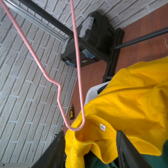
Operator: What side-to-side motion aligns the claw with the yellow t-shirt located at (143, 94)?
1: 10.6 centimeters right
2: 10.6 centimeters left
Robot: 1
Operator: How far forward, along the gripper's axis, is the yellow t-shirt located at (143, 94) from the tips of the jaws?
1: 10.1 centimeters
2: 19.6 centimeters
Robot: 1
